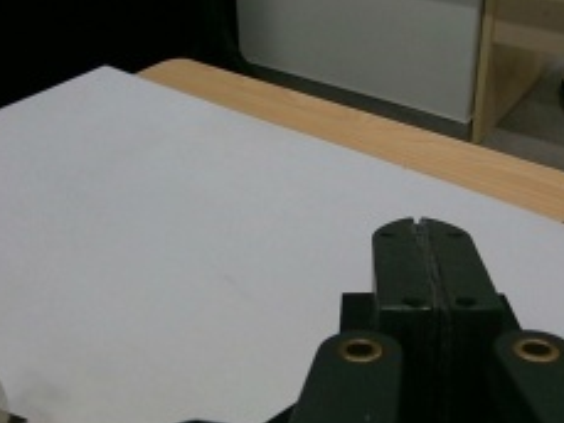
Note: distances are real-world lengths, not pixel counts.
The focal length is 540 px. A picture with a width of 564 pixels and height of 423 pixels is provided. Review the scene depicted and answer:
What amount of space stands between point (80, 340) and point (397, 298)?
11.56 inches

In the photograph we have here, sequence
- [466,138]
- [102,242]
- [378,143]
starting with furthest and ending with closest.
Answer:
[466,138] > [378,143] > [102,242]

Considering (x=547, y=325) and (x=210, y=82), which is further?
(x=210, y=82)

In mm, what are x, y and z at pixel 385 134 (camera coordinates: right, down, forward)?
(102, -76, 518)

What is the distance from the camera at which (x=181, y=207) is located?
16.78 inches

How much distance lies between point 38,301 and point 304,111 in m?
0.316

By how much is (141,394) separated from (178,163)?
23.0cm

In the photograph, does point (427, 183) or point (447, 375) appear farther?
point (427, 183)

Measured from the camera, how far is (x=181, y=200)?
1.424 feet

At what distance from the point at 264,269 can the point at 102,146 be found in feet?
0.770

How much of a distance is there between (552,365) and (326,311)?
266 mm

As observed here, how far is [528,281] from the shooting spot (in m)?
0.319

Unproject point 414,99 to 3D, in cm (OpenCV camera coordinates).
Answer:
(40.1, -33.8, 157.9)

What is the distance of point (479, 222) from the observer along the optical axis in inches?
14.58

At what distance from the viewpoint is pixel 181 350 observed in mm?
315

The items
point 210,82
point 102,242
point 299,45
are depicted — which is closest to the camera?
point 102,242

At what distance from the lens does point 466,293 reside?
0.076 meters

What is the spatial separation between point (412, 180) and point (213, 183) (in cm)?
16.1

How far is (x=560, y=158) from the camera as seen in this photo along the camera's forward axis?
1.458 metres

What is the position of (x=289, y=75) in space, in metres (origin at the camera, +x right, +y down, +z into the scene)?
(0.032, -0.455, 1.821)

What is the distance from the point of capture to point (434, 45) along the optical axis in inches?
57.02

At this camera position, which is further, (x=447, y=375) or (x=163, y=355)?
(x=163, y=355)

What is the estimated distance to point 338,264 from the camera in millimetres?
354
